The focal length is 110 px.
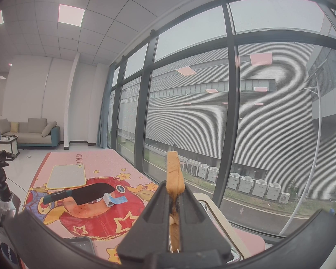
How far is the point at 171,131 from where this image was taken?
57.92 inches

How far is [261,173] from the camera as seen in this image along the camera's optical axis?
2.226ft

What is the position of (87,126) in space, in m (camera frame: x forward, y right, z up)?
(3.277, -2.865, 0.243)

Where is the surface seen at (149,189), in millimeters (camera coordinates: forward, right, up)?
(475, -89, -260)

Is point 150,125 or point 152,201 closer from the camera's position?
point 152,201

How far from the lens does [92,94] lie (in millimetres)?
3015

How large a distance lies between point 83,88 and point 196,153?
414.1cm

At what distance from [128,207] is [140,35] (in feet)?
9.419

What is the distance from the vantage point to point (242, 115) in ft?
2.585

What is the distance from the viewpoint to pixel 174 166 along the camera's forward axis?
0.098m

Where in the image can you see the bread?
(174,177)

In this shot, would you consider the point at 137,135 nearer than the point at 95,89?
Yes

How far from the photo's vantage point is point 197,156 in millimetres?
1174

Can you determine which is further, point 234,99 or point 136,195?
point 234,99

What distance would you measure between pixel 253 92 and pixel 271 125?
31.2 cm

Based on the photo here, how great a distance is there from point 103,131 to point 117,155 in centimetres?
281.6

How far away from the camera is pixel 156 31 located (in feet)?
5.388

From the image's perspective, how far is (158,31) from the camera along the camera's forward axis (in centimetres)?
164.0
